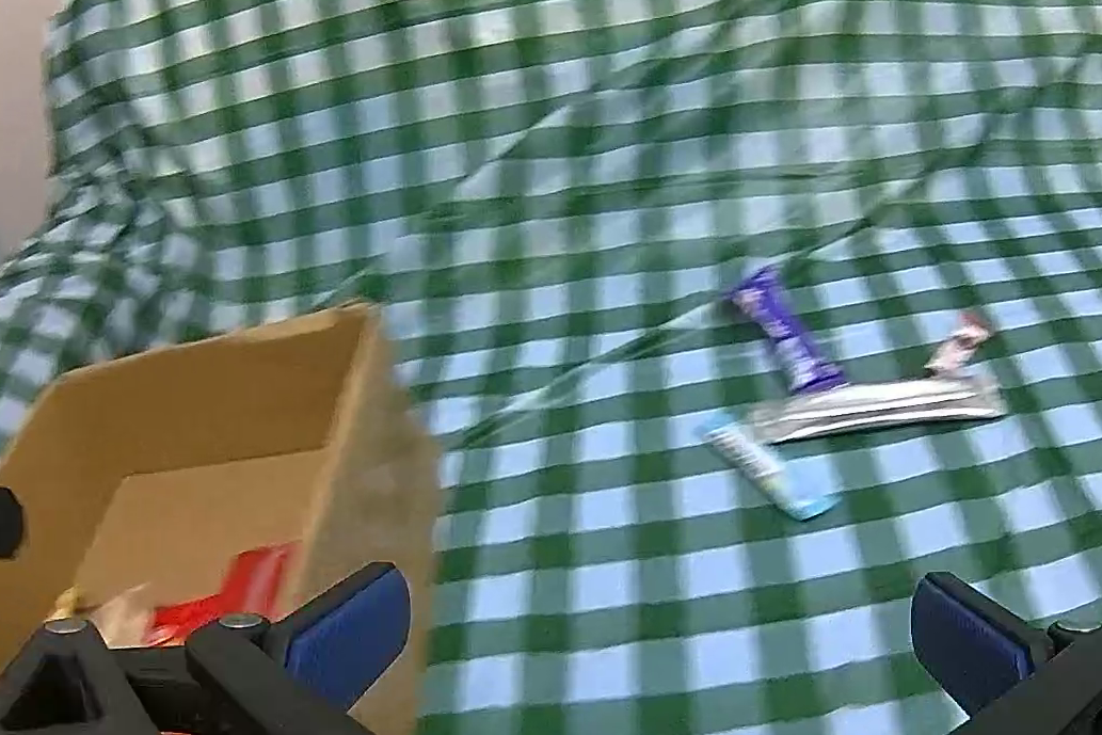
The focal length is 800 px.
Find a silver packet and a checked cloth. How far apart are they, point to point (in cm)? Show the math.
Silver packet: at (962, 397), depth ≈ 47.2 cm
Checked cloth: at (903, 21), depth ≈ 62.1 cm
Difference in the image plane ≈ 32.4 cm
Depth difference = 62.1 - 47.2 = 14.9 cm
Distance = √(difference in the image plane² + depth difference²) = √(32.4² + 14.9²) = 35.7 cm
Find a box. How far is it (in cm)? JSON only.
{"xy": [162, 464], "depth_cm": 51.0}
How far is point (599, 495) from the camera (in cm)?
47.8
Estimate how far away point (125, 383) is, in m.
0.466
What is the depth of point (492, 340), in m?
0.614
